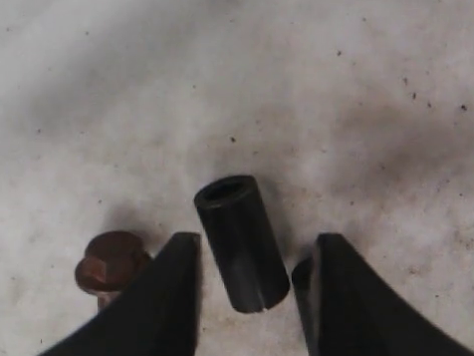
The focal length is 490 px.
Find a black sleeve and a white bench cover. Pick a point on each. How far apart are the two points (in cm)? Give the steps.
Black sleeve: pixel (241, 242), depth ≈ 12.9 cm
White bench cover: pixel (378, 58), depth ≈ 13.5 cm
Gap across the image ≈ 6.2 cm
Depth gap = 13.5 - 12.9 = 0.6 cm
Total distance = √(gap across the image² + depth gap²) = √(6.2² + 0.6²) = 6.2 cm
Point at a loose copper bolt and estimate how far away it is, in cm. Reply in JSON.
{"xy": [111, 264], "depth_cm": 12.8}
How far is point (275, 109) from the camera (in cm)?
13.6
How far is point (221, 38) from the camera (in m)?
0.13
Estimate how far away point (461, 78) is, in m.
0.14
